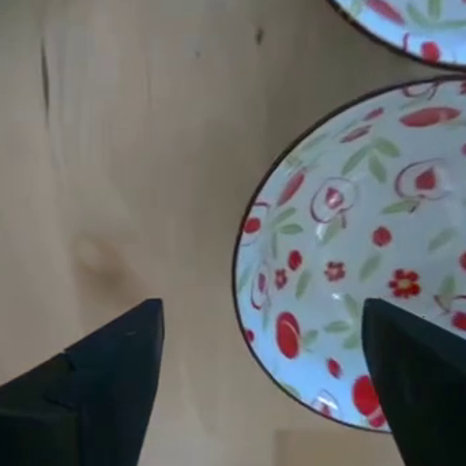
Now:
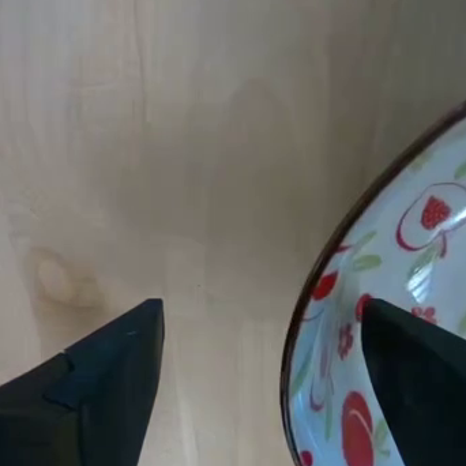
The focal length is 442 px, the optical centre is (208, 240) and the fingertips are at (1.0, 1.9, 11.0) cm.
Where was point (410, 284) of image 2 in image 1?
[325, 245]
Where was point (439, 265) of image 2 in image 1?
[342, 233]
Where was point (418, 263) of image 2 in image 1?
[328, 231]
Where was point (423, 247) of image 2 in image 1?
[329, 220]
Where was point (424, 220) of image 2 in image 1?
[327, 202]
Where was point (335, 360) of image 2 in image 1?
[272, 287]
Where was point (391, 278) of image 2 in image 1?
[312, 240]
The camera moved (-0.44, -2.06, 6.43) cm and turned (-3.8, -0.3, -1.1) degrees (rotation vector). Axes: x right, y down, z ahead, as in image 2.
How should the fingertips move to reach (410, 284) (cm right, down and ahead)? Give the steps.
Same point in image 1: (325, 245)
Lens distortion: small
Without the rotation = (325, 245) rotated by (3.8, 0.3, 1.1) degrees = (328, 218)
Parallax in x = 328 - 410 = -82 px
Pixels from centre = 328 - 208 = 120 px
Depth = (focal length * move right - pixels from centre * move ahead) / parallax = (442 * (-0.44) - 120 * 6.43) / (-82) = (-194.48 - 771.6) / (-82) = -966.08 / (-82) = 11.8 cm
Right of the camera = (x - centre x) * depth / focal length = (410 - 208) * 11.8 / 442 = 5.4 cm
Down from the camera = (y - centre y) * depth / focal length = (284 - 240) * 11.8 / 442 = 1.2 cm
From the fingertips = (right, down, depth) - fingertips = (5.4, 1.2, 11.8) - (1.0, 1.9, 11.0) = (4.4, -0.7, 0.8) cm
Between the fingers? maybe
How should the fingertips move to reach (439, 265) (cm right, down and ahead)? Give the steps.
Same point in image 1: (342, 233)
Lens distortion: small
Without the rotation = (342, 233) rotated by (3.8, 0.3, 1.1) degrees = (345, 206)
Parallax in x = 345 - 439 = -94 px
Pixels from centre = 345 - 208 = 137 px
Depth = (focal length * move right - pixels from centre * move ahead) / parallax = (442 * (-0.44) - 137 * 6.43) / (-94) = (-194.48 - 880.91) / (-94) = -1075.39 / (-94) = 11.4 cm
Right of the camera = (x - centre x) * depth / focal length = (439 - 208) * 11.4 / 442 = 6.0 cm
Down from the camera = (y - centre y) * depth / focal length = (265 - 240) * 11.4 / 442 = 0.6 cm
From the fingertips = (right, down, depth) - fingertips = (6.0, 0.6, 11.4) - (1.0, 1.9, 11.0) = (5.0, -1.3, 0.4) cm
Between the fingers? no
